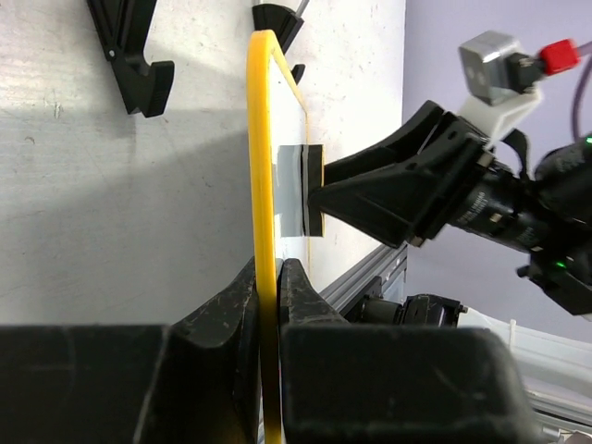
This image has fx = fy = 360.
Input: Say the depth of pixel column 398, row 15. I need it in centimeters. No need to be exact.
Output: 63 cm
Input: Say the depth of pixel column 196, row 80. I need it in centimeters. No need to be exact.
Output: 25 cm
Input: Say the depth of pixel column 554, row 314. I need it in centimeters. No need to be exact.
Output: 71 cm
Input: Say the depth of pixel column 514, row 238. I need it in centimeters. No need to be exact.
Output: 30 cm
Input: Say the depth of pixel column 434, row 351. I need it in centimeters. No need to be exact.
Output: 3 cm
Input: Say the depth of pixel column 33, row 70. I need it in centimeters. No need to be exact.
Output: 17 cm
